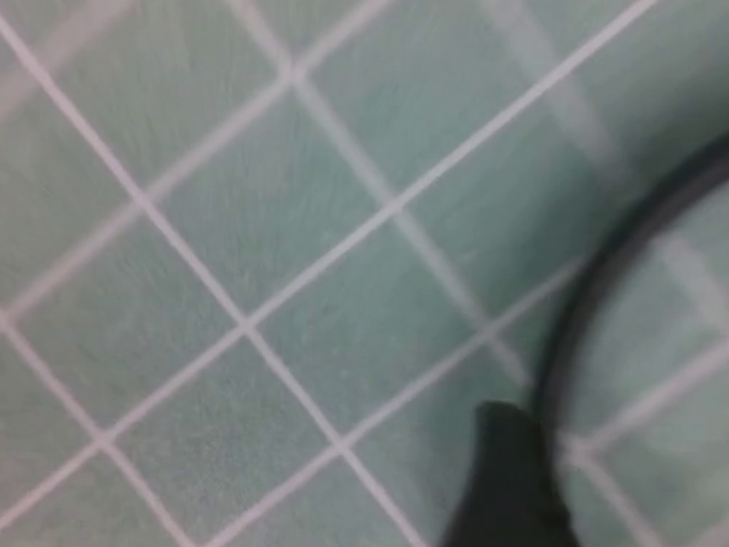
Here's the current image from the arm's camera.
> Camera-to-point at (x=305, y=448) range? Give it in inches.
8.8 inches.
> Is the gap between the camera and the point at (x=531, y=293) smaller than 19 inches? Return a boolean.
True
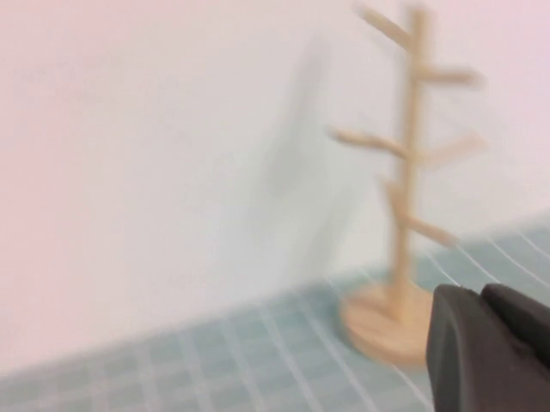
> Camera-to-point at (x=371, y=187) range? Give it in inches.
24.5 inches.
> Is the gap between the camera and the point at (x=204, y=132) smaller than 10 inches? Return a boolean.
False
